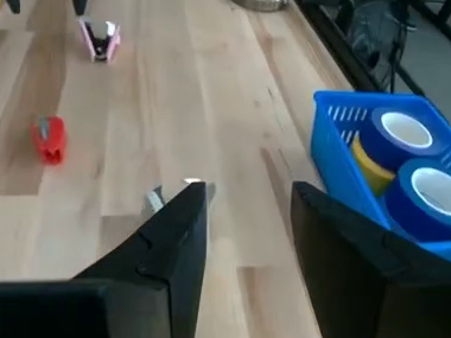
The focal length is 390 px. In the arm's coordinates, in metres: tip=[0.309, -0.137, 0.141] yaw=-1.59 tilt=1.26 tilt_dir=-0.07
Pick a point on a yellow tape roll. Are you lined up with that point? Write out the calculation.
Yellow tape roll: at (375, 167)
Where the gripper would land, going straight down: below the picture
Gap right in the picture ≈ 0.142 m
Gap up in the picture ≈ 0.154 m
Picture right, in the arm's axes = (cos(yaw), sin(yaw)) = (cos(-1.59), sin(-1.59)) = (-0.019, -1.000)
Picture up, in the arm's axes = (-sin(yaw), cos(yaw)) = (1.000, -0.019)
Move = gap right * picture right + gap up * picture up = 0.142 * (-0.019, -1.000) + 0.154 * (1.000, -0.019) = (0.151, -0.145) m
New position = tip + move = (0.309, -0.137) + (0.151, -0.145) = (0.460, -0.282) m
Distance to move = sqrt(0.151^2 + (-0.145)^2) = 0.209 m
Lined up (within 0.02 m)? 0.209 >= 0.02, so no
